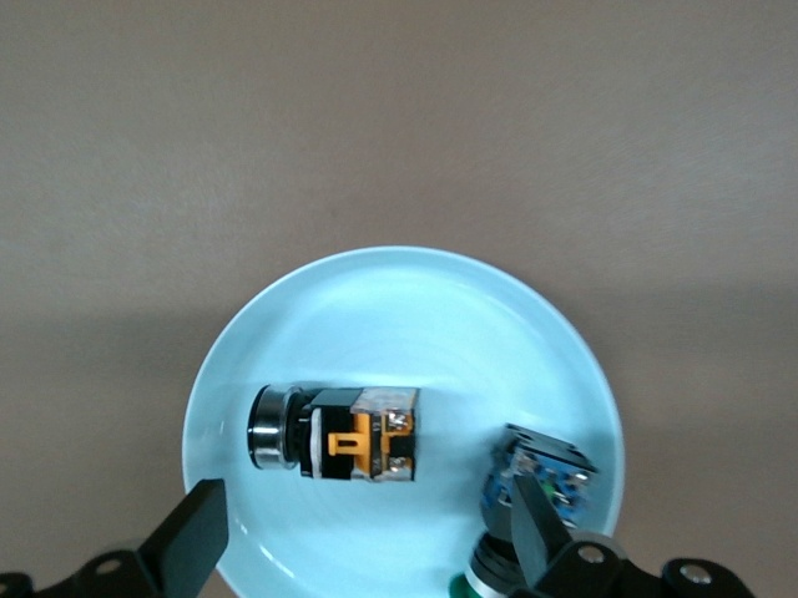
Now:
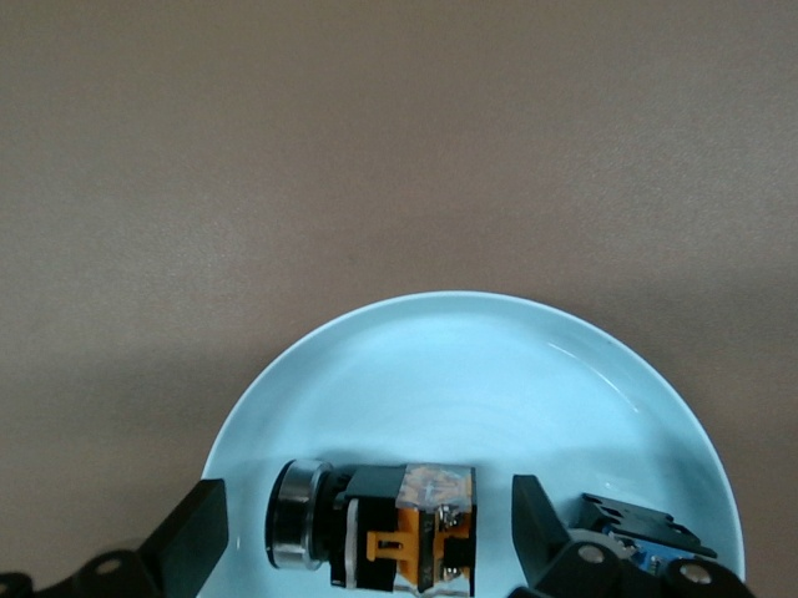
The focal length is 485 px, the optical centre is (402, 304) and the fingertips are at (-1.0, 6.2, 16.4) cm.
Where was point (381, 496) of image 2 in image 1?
[339, 405]
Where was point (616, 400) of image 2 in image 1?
[540, 349]
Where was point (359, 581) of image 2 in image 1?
[324, 472]
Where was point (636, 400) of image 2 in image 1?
[555, 350]
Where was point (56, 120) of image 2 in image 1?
[79, 64]
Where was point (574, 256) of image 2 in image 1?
[519, 227]
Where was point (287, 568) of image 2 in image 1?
[268, 468]
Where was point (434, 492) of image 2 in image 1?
[384, 404]
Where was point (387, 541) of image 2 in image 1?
[344, 440]
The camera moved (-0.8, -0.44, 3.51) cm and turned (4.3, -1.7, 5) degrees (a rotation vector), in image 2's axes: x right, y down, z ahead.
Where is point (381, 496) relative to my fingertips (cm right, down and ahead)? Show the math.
Match in image 1: (339, 405)
Lens distortion: small
With the camera's turn undone = (339, 405) rotated by (-4.3, 1.7, -5) degrees = (363, 448)
Shift in y = 448 - 496 = -48 px
Pixels from centre = 448 - 304 = 144 px
Depth = (focal length × move down - pixels from centre × move ahead) / shift = (485 × (-0.44) - 144 × 3.51) / (-48) = (-213.4 - 505.44) / (-48) = -718.84 / (-48) = 15.0 cm
Right of the camera = (x - centre x) × depth / focal length = (381 - 402) × 15.0 / 485 = -0.6 cm
Down from the camera = (y - centre y) × depth / focal length = (496 - 304) × 15.0 / 485 = 5.9 cm
From the fingertips = (right, down, depth) - fingertips = (-0.6, 5.9, 15.0) - (-1.0, 6.2, 16.4) = (0.4, -0.3, -1.4) cm
Between the fingers? yes
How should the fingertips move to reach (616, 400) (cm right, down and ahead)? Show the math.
Match in image 1: (540, 349)
Lens distortion: small
With the camera's turn undone = (540, 349) rotated by (-4.3, 1.7, -5) degrees = (562, 373)
Shift in x = 562 - 616 = -54 px
Pixels from centre = 562 - 402 = 160 px
Depth = (focal length × move right - pixels from centre × move ahead) / shift = (485 × (-0.8) - 160 × 3.51) / (-54) = (-388 - 561.6) / (-54) = -949.6 / (-54) = 17.6 cm
Right of the camera = (x - centre x) × depth / focal length = (616 - 402) × 17.6 / 485 = 7.8 cm
Down from the camera = (y - centre y) × depth / focal length = (400 - 304) × 17.6 / 485 = 3.5 cm
From the fingertips = (right, down, depth) - fingertips = (7.8, 3.5, 17.6) - (-1.0, 6.2, 16.4) = (8.8, -2.7, 1.2) cm
Between the fingers? no
